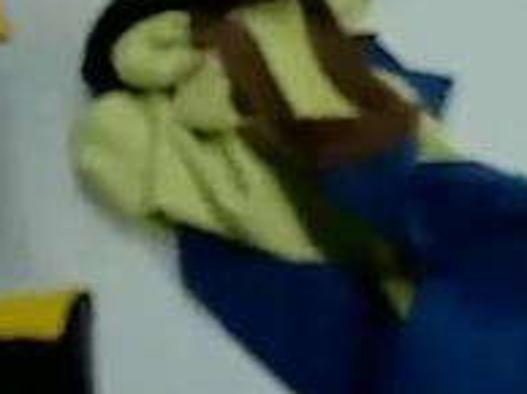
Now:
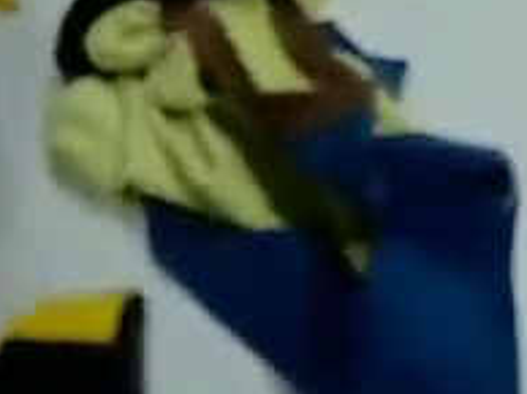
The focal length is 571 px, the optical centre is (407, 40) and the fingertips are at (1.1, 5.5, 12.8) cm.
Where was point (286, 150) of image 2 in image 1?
[324, 179]
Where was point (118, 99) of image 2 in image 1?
[146, 117]
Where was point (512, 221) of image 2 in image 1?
out of view
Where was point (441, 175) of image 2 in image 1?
[489, 212]
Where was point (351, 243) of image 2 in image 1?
[394, 280]
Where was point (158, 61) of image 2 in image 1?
[189, 78]
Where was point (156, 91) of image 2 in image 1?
[186, 110]
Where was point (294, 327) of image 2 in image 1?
[332, 368]
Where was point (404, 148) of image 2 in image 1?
[449, 179]
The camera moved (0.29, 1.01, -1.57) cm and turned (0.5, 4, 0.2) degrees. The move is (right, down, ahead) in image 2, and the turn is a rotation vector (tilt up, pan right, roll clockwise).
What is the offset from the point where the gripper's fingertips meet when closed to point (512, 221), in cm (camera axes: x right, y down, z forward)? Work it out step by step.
Match in image 1: out of view, so can't triangulate
Depth by eye ≈ 17.6 cm
Right of the camera ≈ 3.4 cm
Down from the camera ≈ 5.9 cm
Offset = (right, down, depth) − fingertips = (3.4, 5.9, 17.6) − (1.1, 5.5, 12.8) = (2.3, 0.4, 4.8) cm
Between the fingers? no
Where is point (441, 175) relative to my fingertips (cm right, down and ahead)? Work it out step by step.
Match in image 1: (489, 212)
Lens distortion: too large to triangulate
Depth by eye ≈ 17.9 cm
Right of the camera = (x − centre x) × depth / focal length = (441 − 407) × 17.9 / 571 = 1.1 cm
Down from the camera = (y − centre y) × depth / focal length = (175 − 40) × 17.9 / 571 = 4.2 cm
Offset = (right, down, depth) − fingertips = (1.1, 4.2, 17.9) − (1.1, 5.5, 12.8) = (0.0, -1.3, 5.1) cm
Between the fingers? no
